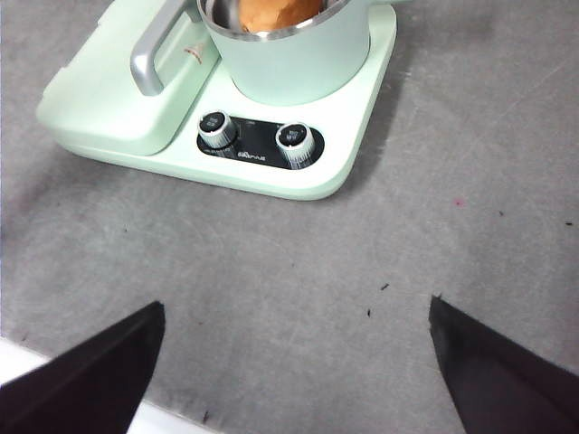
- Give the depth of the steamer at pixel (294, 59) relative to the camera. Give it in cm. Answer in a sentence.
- The camera sees the steamer at pixel (294, 59) at a depth of 35.8 centimetres.
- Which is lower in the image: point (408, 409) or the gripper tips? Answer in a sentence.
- In the image, point (408, 409) appears lower than the gripper tips.
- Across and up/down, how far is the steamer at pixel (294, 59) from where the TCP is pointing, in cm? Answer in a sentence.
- The alignment correction needed for the steamer at pixel (294, 59) in the gripper's frame is 0.2 centimetres left and 7.1 centimetres up.
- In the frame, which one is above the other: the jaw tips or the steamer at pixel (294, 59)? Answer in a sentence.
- In the frame, the steamer at pixel (294, 59) is above the jaw tips.
